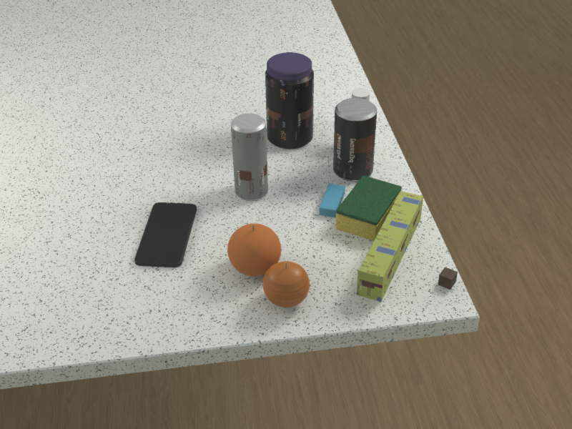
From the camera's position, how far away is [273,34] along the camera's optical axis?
172.6 cm

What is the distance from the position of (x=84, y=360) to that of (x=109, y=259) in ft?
0.626

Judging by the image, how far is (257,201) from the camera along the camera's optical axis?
1.263 m

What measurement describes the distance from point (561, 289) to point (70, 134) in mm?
1392

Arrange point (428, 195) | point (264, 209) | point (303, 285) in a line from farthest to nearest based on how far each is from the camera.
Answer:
point (428, 195)
point (264, 209)
point (303, 285)

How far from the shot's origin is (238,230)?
1.108 meters

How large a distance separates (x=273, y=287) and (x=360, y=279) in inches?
4.72

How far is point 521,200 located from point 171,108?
53.86 inches

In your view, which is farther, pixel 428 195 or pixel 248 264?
pixel 428 195

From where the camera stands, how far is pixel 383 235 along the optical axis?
1123 millimetres

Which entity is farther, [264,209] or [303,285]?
[264,209]

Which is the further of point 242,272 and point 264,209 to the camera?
point 264,209

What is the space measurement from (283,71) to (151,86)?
1.214 feet

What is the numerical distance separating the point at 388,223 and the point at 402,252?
0.046m

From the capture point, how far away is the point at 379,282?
1064mm

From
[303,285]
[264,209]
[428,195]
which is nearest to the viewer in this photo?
[303,285]

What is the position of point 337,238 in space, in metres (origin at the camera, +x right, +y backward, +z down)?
(0.076, -1.191, 0.036)

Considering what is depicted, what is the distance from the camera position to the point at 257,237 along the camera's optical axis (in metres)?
1.090

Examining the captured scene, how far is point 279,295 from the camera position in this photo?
1045 millimetres

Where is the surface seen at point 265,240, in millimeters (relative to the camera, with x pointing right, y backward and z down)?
(-28, -1091, 36)

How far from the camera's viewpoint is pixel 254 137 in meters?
1.188

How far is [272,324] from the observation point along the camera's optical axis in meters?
1.056

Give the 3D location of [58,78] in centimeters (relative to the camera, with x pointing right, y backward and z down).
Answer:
(-45.0, -158.6, -27.0)
